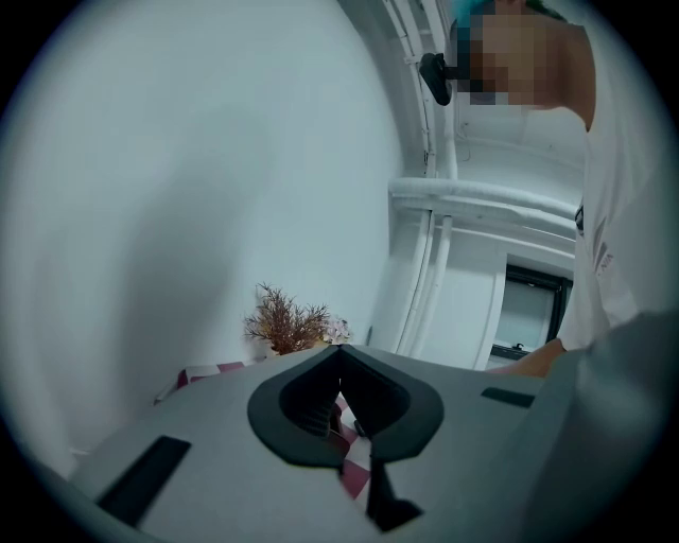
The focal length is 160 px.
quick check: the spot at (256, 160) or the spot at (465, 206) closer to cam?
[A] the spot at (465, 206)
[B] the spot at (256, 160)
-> [B] the spot at (256, 160)
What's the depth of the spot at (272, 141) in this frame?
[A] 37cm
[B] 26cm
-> [A] 37cm
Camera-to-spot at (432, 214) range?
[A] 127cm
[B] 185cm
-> [A] 127cm
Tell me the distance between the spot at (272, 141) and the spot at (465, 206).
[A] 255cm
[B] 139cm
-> [B] 139cm
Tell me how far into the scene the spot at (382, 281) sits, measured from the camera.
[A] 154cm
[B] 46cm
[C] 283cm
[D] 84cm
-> [A] 154cm
